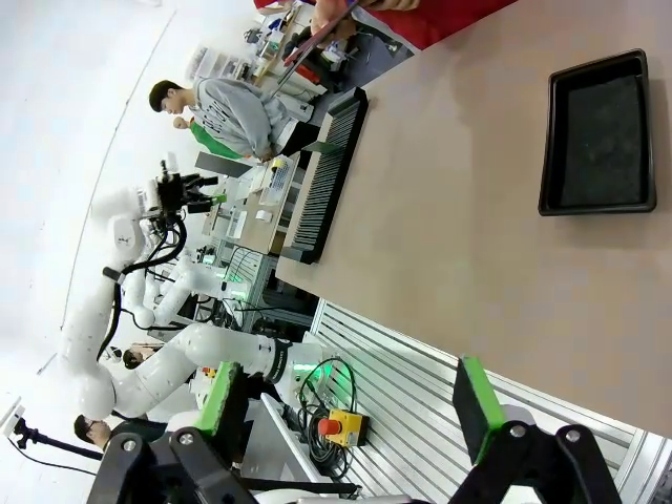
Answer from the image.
Estimate the real-world distance between the surface at (x=286, y=428) and the surface at (x=465, y=315). (in inches) 31.7 inches.
How far into the scene is the surface at (x=286, y=428), counting from the camera, in inches? 41.6 inches.
Work out how far the surface at (x=590, y=298) is from the surface at (x=506, y=352). (in inches) 4.6 inches.
What's the distance to the surface at (x=506, y=352) from the camera position, in inches? 15.2 inches.
